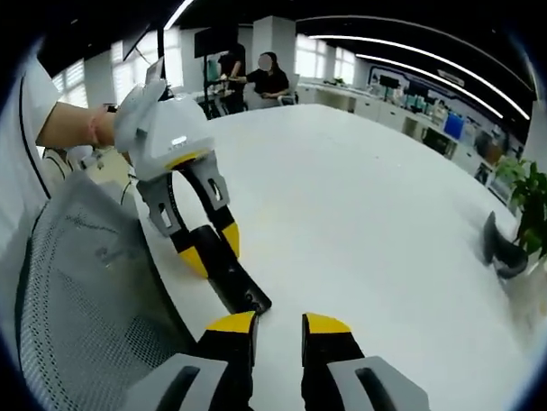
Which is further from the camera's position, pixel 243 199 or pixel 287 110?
pixel 287 110

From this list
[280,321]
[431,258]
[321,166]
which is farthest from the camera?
[321,166]

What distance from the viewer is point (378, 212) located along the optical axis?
1.005 ft

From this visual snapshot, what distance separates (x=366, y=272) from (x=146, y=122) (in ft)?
0.912

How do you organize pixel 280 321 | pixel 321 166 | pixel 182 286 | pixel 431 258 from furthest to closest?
pixel 321 166
pixel 431 258
pixel 182 286
pixel 280 321

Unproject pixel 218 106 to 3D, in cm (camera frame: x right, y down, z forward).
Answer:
(-63.7, -115.7, 193.5)

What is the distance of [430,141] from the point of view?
7.157 ft

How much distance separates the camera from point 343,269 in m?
0.220

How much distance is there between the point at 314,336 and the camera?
68mm

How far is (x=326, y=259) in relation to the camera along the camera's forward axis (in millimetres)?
233

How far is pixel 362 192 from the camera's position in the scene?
1.151ft

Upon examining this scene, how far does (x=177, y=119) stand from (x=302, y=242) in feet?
0.690

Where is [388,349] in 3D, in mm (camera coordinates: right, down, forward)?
(126, 154, 133)

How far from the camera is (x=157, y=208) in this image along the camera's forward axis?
16.3 centimetres

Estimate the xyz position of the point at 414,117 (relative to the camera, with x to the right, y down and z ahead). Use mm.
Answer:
(1812, -1202, 1785)

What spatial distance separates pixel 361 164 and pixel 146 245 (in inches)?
19.88

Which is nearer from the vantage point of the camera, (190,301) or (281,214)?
(190,301)

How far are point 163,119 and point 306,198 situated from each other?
0.264m

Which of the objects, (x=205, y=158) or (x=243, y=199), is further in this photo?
(x=243, y=199)

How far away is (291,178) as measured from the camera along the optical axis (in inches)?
15.00

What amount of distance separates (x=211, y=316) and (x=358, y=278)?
0.592ft

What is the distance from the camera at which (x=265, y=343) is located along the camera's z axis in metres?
0.151

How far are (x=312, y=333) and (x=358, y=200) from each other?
0.302 m
